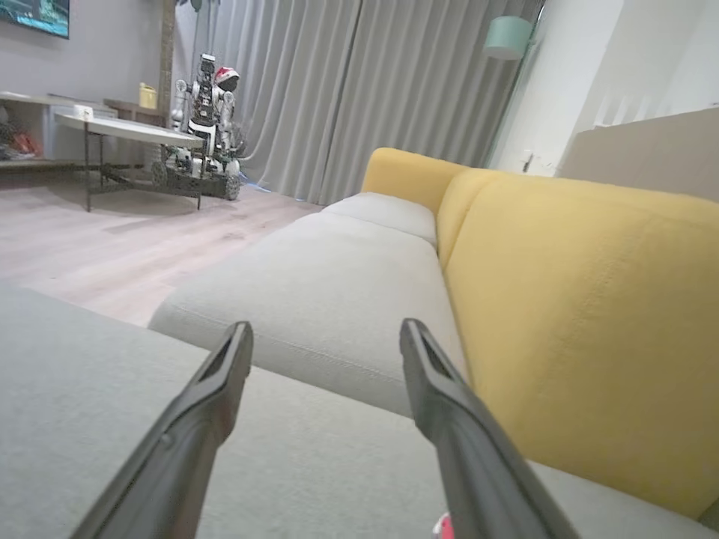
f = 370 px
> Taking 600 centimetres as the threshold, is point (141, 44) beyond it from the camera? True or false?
false
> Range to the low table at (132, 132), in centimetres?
Roughly 175.5 centimetres.
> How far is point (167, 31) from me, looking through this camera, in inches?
It's roughly 107.3 inches from the lens.
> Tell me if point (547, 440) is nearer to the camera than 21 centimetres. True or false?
false
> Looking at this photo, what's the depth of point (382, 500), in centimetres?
Somewhere near 29.6 centimetres.
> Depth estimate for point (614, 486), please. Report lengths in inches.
The depth is 18.2 inches.
